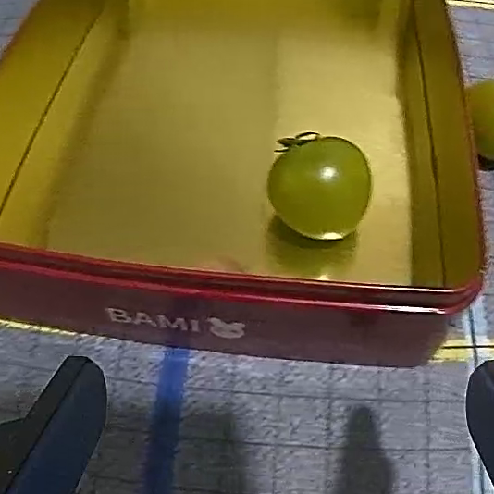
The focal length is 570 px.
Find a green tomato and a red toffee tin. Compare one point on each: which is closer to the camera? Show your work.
Green tomato: pixel (318, 187), depth ≈ 18.8 cm
Red toffee tin: pixel (189, 316), depth ≈ 16.4 cm
Comparison: 16.4 < 18.8
Closer to the camera: red toffee tin
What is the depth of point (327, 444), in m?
0.168
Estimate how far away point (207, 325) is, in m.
0.167
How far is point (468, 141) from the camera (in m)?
0.179
